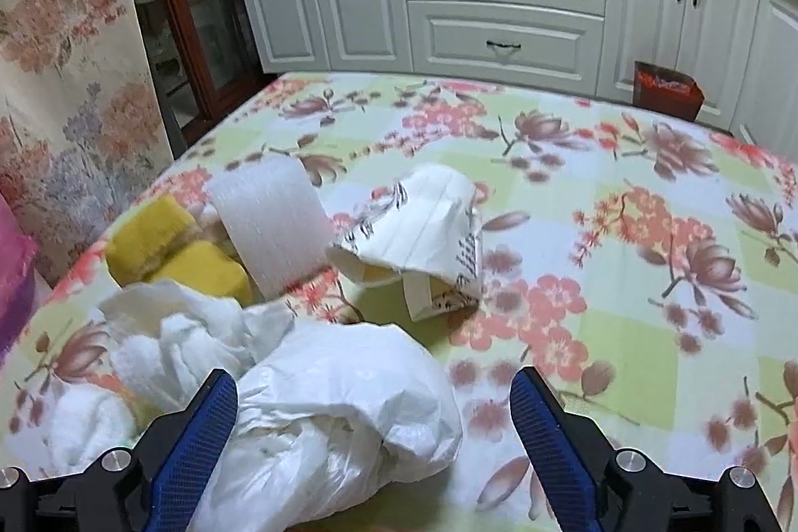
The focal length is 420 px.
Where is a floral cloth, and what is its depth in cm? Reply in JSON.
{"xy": [703, 295], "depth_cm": 18.3}
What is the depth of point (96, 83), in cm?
45.9
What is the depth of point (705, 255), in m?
0.201
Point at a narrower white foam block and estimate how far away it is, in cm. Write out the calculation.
Position in the image: (269, 209)
Opposite edges: (247, 164), (304, 277)
Size in pixels = √((304 − 247)² + (277 − 164)²) = 127 px
Physical size ≈ 7.0 cm
Depth = focal length × physical size ÷ size in pixels = 420 × 7.0 ÷ 127 = 23.1 cm
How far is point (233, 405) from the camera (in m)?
0.107
